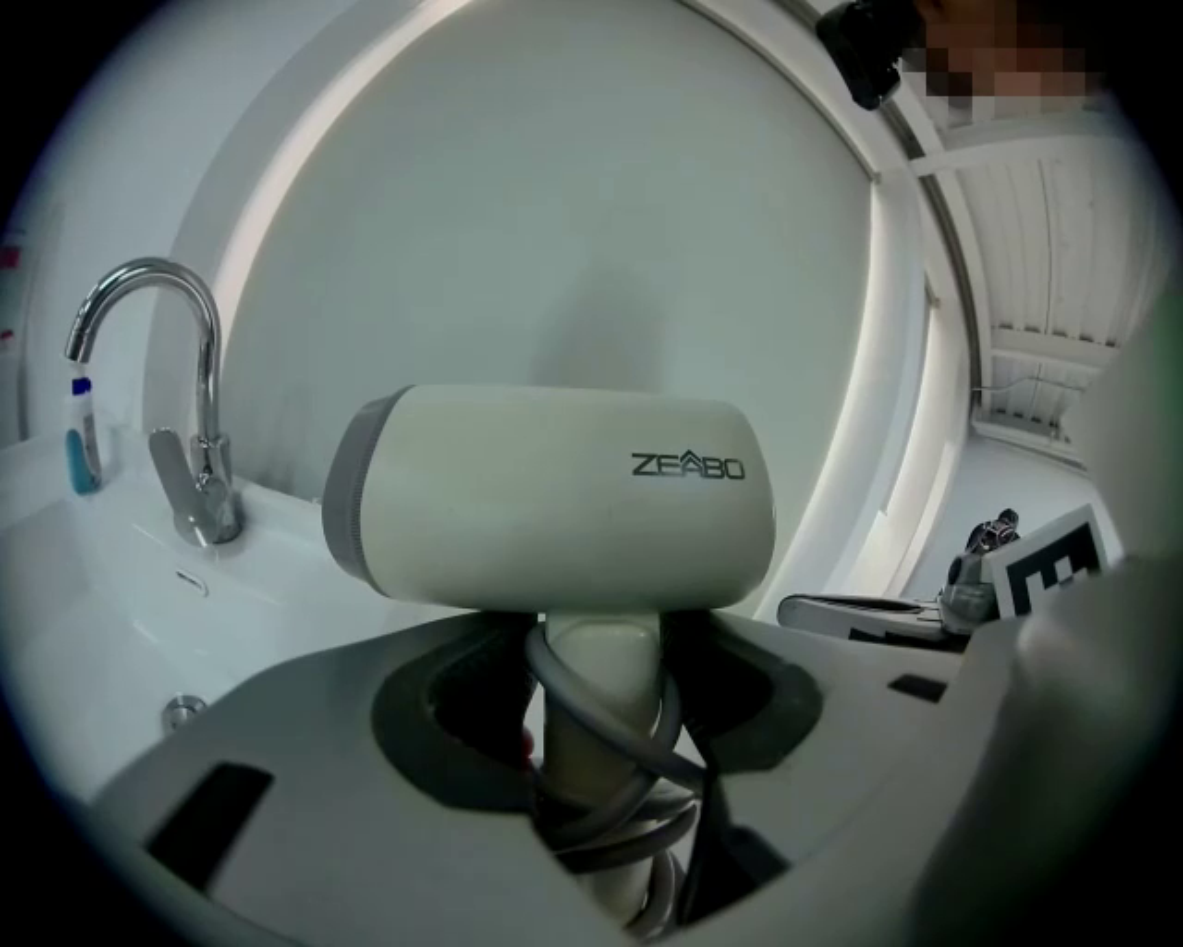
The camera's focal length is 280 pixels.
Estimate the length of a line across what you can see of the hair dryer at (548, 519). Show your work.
True span ≈ 5.8 cm
Edges: (545, 611), (554, 390)
Span in pixels = √((554 − 545)² + (611 − 390)²) = 221 px
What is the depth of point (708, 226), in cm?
43.7
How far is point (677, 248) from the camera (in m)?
0.433
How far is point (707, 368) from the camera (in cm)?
52.4
